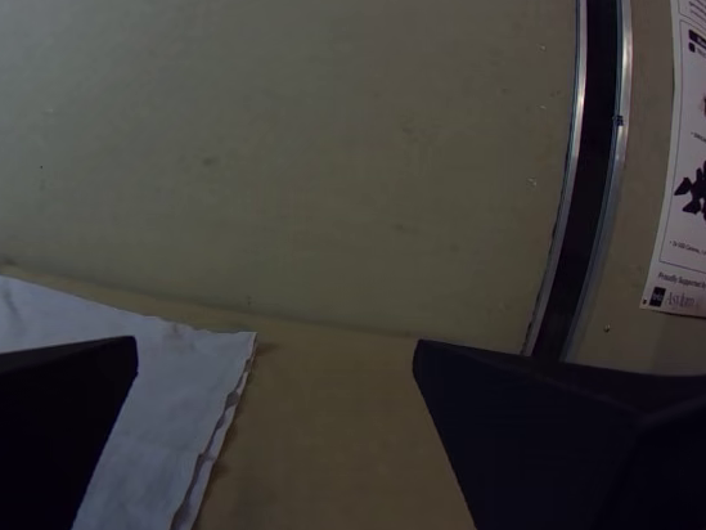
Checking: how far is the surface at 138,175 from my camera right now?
20.2 inches
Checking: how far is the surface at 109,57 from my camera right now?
18.6 inches
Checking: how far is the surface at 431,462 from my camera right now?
12.8 inches
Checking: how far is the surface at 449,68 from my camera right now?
21.0 inches
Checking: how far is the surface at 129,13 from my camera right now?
18.2 inches
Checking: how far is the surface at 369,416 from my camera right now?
14.9 inches
